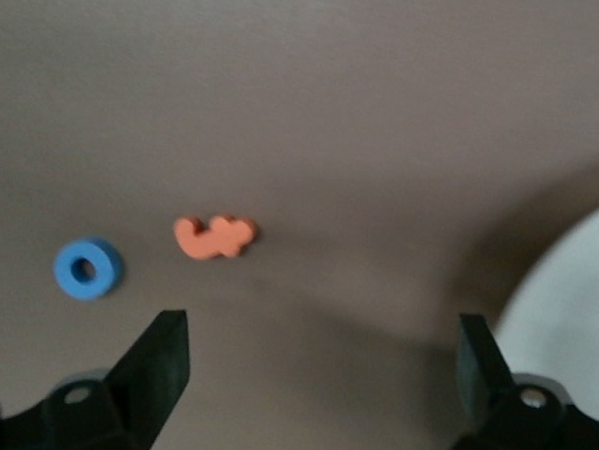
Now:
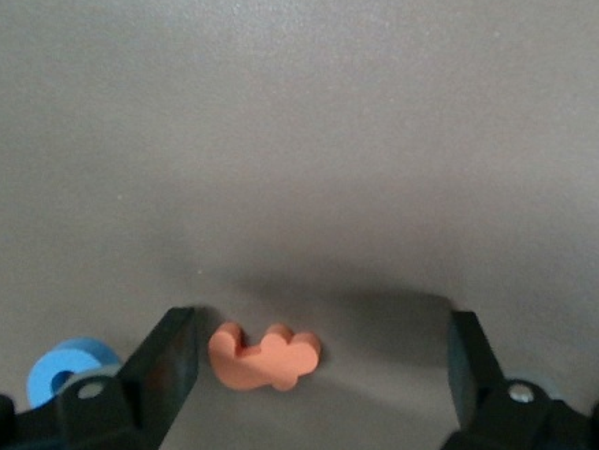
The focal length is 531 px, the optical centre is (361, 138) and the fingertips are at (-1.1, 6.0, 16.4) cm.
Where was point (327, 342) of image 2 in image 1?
[260, 221]
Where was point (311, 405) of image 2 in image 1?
[251, 266]
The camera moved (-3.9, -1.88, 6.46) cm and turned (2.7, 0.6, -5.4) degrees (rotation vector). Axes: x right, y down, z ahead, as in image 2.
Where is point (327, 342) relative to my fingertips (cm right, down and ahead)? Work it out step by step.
In image 1: (260, 221)
Lens distortion: small
With the camera's turn undone = (260, 221) rotated by (-2.7, -0.6, 5.4) degrees = (245, 237)
Shift in y = 237 - 342 = -105 px
Pixels from centre = 237 - 138 = 99 px
Depth = (focal length × move down - pixels from centre × move ahead) / shift = (531 × (-1.88) - 99 × 6.46) / (-105) = (-998.28 - 639.54) / (-105) = -1637.82 / (-105) = 15.6 cm
Right of the camera = (x - centre x) × depth / focal length = (327 - 361) × 15.6 / 531 = -1.0 cm
Down from the camera = (y - centre y) × depth / focal length = (342 - 138) × 15.6 / 531 = 6.0 cm
From the fingertips = (right, down, depth) - fingertips = (-1.0, 6.0, 15.6) - (-1.1, 6.0, 16.4) = (0.1, 0.0, -0.8) cm
Would closing now pinch that exact spot? yes
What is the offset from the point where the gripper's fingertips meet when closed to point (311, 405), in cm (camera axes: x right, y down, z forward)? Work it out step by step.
In image 1: (251, 266)
Lens distortion: small
With the camera's turn undone = (251, 266) rotated by (-2.7, -0.6, 5.4) degrees = (231, 282)
Shift in y = 282 - 405 = -123 px
Pixels from centre = 282 - 138 = 144 px
Depth = (focal length × move down - pixels from centre × move ahead) / shift = (531 × (-1.88) - 144 × 6.46) / (-123) = (-998.28 - 930.24) / (-123) = -1928.52 / (-123) = 15.7 cm
Right of the camera = (x - centre x) × depth / focal length = (311 - 361) × 15.7 / 531 = -1.5 cm
Down from the camera = (y - centre y) × depth / focal length = (405 - 138) × 15.7 / 531 = 7.9 cm
From the fingertips = (right, down, depth) - fingertips = (-1.5, 7.9, 15.7) - (-1.1, 6.0, 16.4) = (-0.4, 1.9, -0.7) cm
Would closing now pinch that exact spot? no
